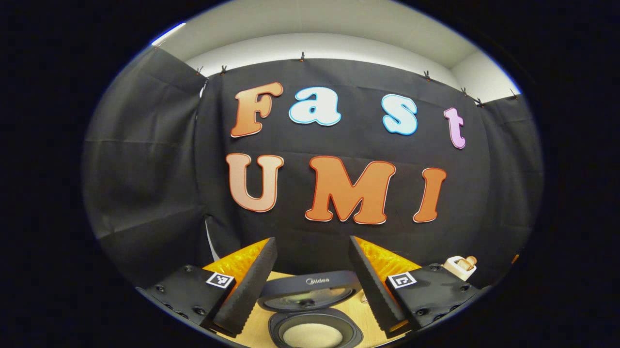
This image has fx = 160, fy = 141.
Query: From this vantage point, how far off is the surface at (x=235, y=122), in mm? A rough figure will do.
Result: Maybe 710 millimetres.
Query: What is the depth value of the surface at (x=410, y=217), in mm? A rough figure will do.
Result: About 609 millimetres from the camera.
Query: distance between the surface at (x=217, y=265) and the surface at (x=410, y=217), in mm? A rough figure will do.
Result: It comes to 779 millimetres.
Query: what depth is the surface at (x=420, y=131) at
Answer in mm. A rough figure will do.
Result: Close to 589 millimetres.
